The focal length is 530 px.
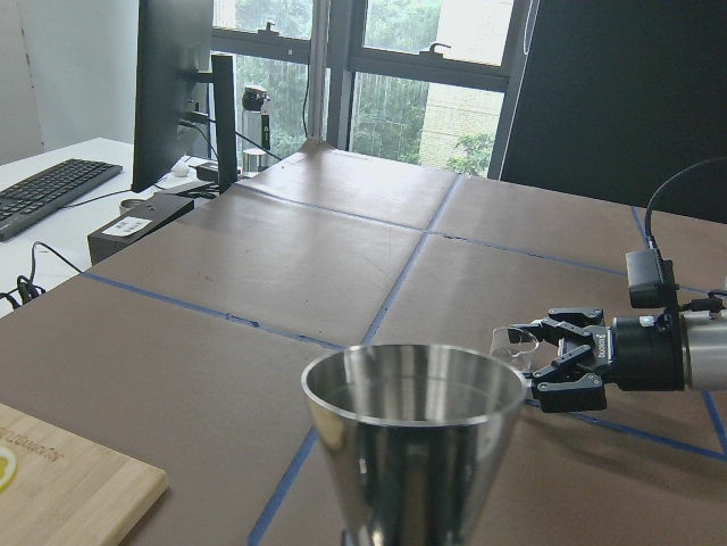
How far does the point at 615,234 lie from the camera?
3.421 ft

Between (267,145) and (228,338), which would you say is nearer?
(228,338)

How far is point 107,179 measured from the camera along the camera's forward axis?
4.227 ft

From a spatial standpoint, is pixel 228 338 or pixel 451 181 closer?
pixel 228 338

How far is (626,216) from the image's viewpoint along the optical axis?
45.11 inches

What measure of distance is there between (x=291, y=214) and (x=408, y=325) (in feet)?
1.26

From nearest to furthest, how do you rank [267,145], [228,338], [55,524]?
[55,524] < [228,338] < [267,145]

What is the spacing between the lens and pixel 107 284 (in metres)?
0.70

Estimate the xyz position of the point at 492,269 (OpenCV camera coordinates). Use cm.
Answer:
(20.8, -1.1, 85.7)

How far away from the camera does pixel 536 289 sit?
80.9cm

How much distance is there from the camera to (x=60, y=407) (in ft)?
1.64

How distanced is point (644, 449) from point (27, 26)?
2285 mm

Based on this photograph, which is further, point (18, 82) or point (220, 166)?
point (18, 82)

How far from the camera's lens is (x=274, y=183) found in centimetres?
109.9

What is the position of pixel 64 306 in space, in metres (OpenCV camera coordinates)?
(-0.365, 0.037, 0.642)

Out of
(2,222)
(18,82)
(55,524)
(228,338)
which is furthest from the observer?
(18,82)

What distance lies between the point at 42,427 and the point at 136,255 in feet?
1.18

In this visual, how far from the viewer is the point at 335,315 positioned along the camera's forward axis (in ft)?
2.26

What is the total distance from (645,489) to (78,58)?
2380 millimetres

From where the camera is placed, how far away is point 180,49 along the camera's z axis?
3.075ft

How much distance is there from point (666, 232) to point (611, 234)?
139 millimetres

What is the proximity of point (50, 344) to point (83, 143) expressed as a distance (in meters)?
1.14

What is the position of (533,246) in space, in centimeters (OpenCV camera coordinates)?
(30.5, -5.4, 95.2)
